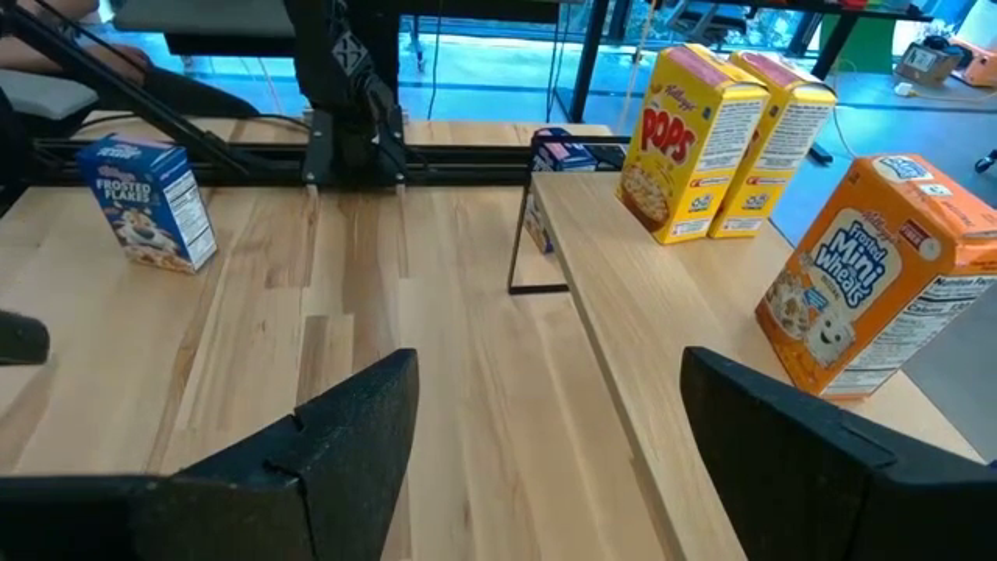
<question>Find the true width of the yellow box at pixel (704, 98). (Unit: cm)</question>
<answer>7.8</answer>
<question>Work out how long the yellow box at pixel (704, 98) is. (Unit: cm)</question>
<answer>12.8</answer>
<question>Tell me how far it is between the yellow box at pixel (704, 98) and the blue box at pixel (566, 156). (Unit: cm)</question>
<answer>21.4</answer>
